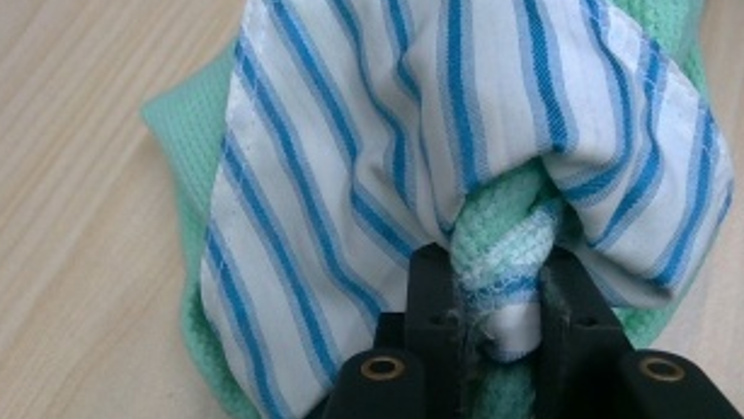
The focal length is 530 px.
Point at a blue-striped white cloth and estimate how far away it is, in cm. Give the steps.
Pixel: (405, 134)
Opposite edges: (209, 233), (675, 67)
Size in pixels = sqrt((675 - 209)^2 + (233 - 67)^2) = 495 px
Physical size: about 9.9 cm
Distance = focal length * physical size / size in pixels = 530 * 9.9 / 495 = 10.6 cm
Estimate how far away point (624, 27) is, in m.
0.091
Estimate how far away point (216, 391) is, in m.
0.140
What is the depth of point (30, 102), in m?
0.175
